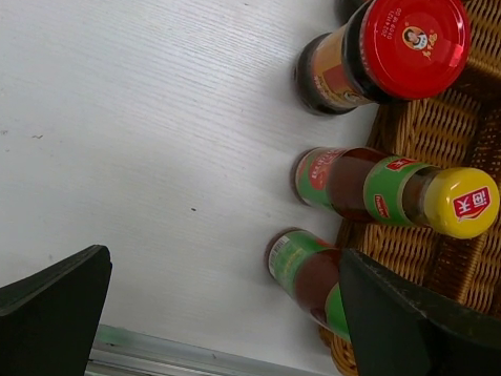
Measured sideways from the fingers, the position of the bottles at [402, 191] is 9 cm right.
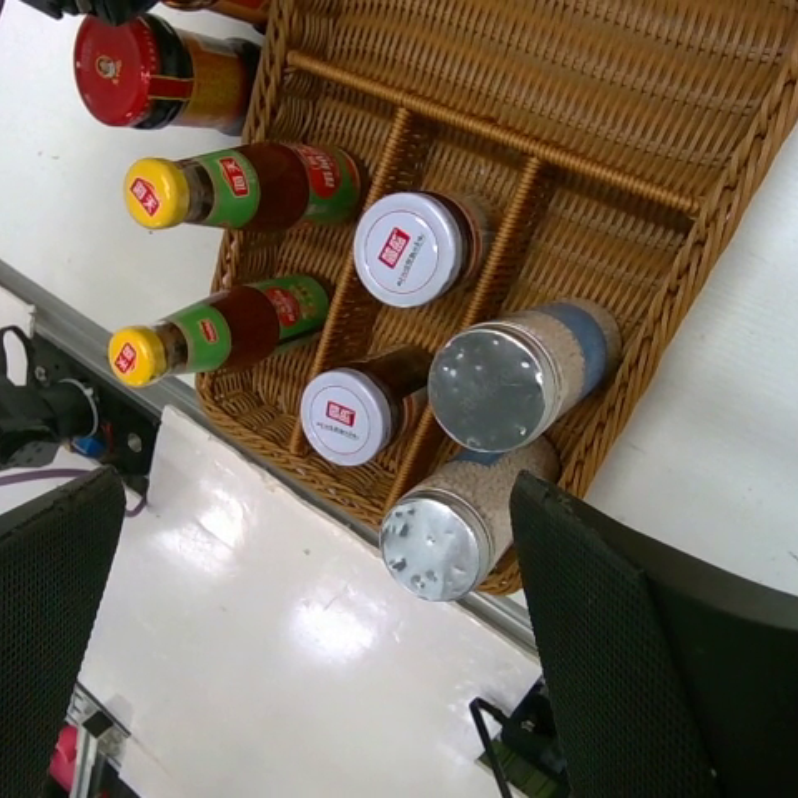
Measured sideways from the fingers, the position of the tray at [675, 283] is 17 cm right.
